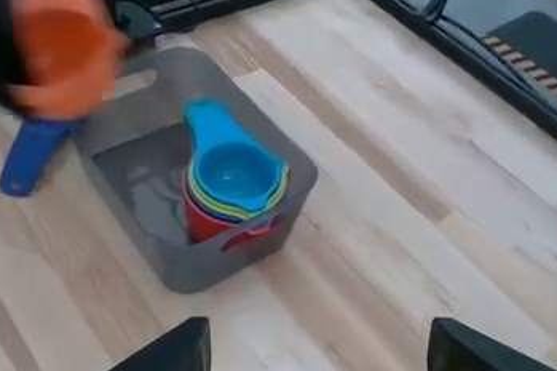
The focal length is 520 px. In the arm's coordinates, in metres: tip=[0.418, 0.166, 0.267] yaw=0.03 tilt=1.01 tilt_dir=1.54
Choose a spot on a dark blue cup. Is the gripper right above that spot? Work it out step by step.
Dark blue cup: pixel (31, 157)
Going straight down, the gripper lands: below the picture
Gap right in the picture ≈ -0.205 m
Gap up in the picture ≈ 0.288 m
Picture right, in the arm's axes = (cos(yaw), sin(yaw)) = (cos(0.03), sin(0.03)) = (1.000, 0.030)
Picture up, in the arm's axes = (-sin(yaw), cos(yaw)) = (-0.030, 1.000)
Move = gap right × picture right + gap up × picture up = -0.205 × (1.000, 0.030) + 0.288 × (-0.030, 1.000) = (-0.214, 0.282) m
New position = tip + move = (0.418, 0.166) + (-0.214, 0.282) = (0.204, 0.448) m
Distance to move = √((-0.214)² + 0.282²) = 0.354 m
Lined up (within 0.02 m)? 0.354 ≥ 0.02, so no
